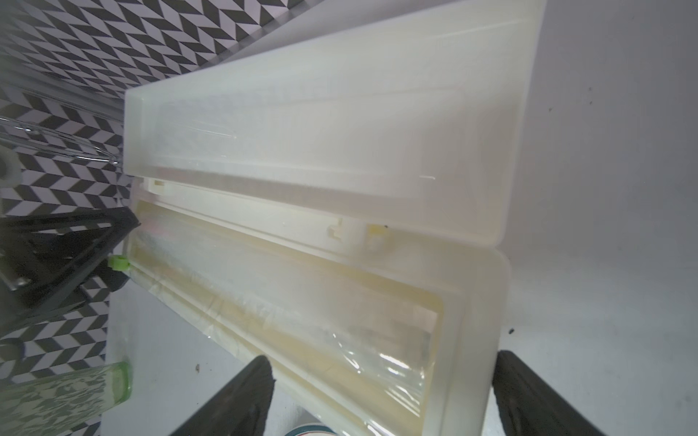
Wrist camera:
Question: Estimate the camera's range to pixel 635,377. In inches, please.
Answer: Around 5 in.

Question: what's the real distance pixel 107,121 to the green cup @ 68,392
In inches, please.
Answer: Around 19 in.

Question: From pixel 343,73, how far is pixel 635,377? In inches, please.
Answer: Around 8 in.

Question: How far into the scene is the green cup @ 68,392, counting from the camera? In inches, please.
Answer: Around 13 in.

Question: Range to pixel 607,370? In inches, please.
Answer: Around 5 in.

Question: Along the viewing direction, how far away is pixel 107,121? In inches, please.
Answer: Around 21 in.

